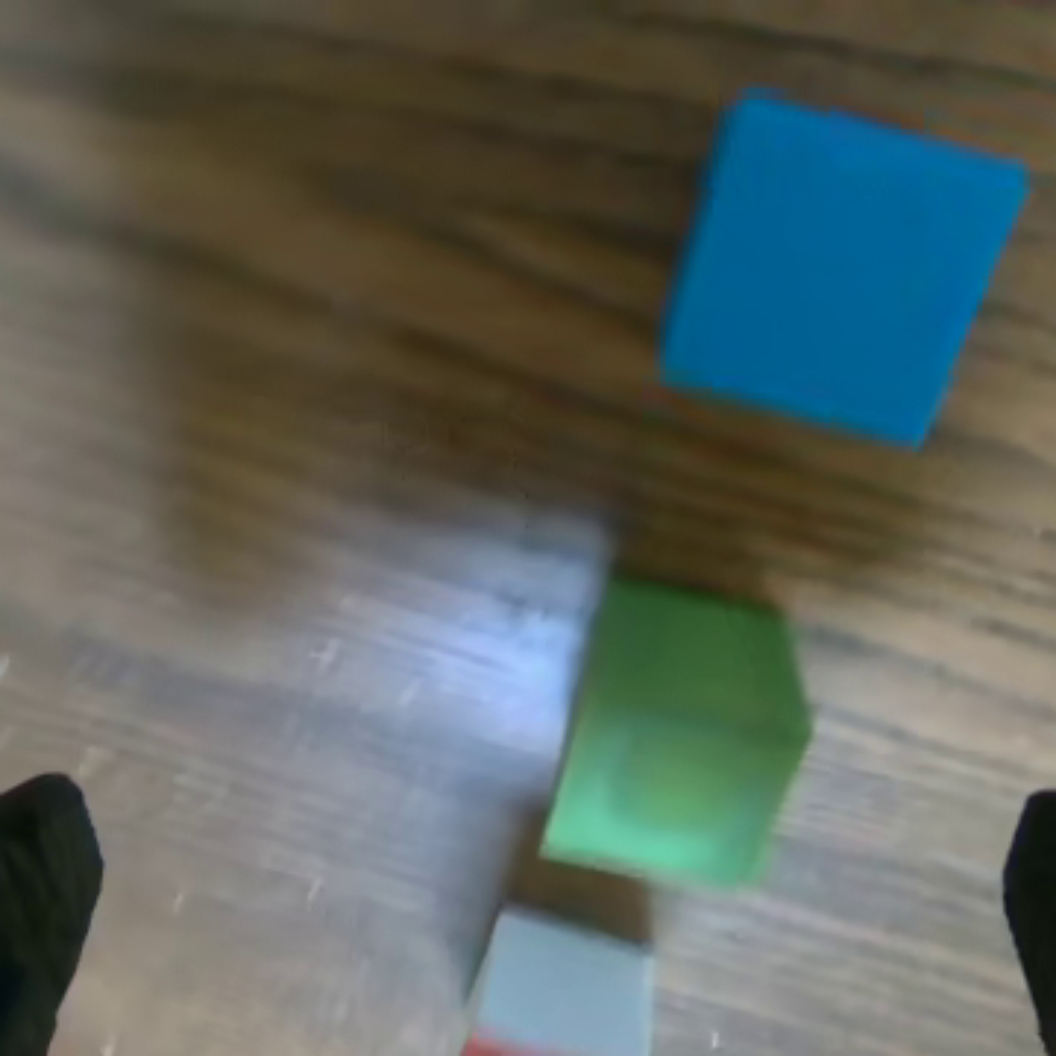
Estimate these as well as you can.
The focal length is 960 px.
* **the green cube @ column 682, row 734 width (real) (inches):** 1.0
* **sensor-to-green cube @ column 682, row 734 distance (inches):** 4.2
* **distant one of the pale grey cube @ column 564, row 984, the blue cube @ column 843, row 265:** pale grey cube
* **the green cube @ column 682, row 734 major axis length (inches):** 1.5
